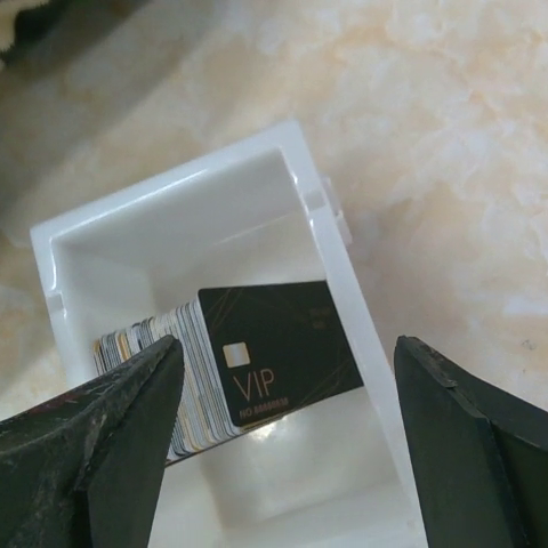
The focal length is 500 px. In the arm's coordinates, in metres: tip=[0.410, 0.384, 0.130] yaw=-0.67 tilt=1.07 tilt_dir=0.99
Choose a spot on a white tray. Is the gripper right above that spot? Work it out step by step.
White tray: at (231, 222)
Going straight down, the gripper lands at: (318, 355)
Gap right in the picture ≈ -0.045 m
Gap up in the picture ≈ 0.066 m
Picture right, in the arm's axes = (cos(yaw), sin(yaw)) = (cos(-0.67), sin(-0.67)) = (0.784, -0.621)
Picture up, in the arm's axes = (-sin(yaw), cos(yaw)) = (0.621, 0.784)
Move = gap right · picture right + gap up · picture up = -0.045 · (0.784, -0.621) + 0.066 · (0.621, 0.784) = (0.006, 0.080) m
Target = tip + move = (0.410, 0.384) + (0.006, 0.080) = (0.416, 0.464) m
Length of the move = √(0.006² + 0.080²) = 0.080 m
Lined up (within 0.02 m)? 0.080 ≥ 0.02, so no
